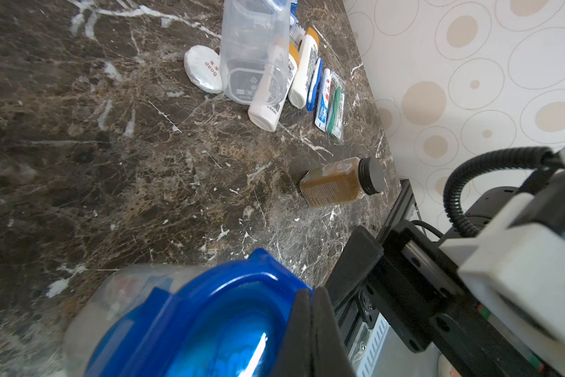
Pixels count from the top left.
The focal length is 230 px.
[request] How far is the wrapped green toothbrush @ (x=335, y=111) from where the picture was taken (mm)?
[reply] ~407mm
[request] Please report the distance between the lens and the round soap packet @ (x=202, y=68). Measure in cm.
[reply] ~23.2cm
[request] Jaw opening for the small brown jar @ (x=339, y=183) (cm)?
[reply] ~5.0cm
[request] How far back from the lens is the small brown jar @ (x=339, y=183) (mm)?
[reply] ~284mm
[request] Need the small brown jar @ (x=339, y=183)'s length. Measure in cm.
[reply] ~11.1cm
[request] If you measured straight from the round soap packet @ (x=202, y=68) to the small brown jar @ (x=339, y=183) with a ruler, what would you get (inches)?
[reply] ~7.5in
